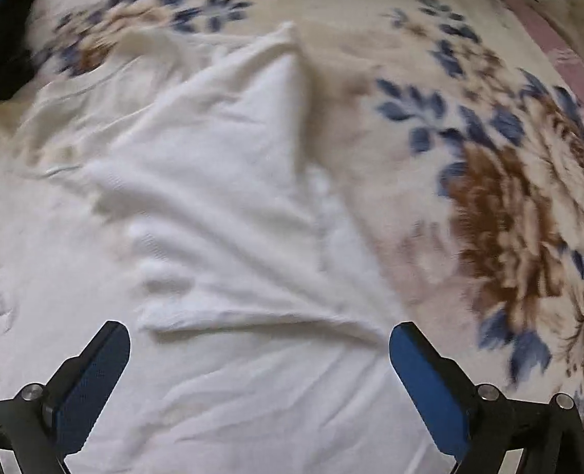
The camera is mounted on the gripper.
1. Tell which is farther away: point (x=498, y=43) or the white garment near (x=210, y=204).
Point (x=498, y=43)
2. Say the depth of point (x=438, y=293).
8.2 in
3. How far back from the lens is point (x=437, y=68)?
10.1 in
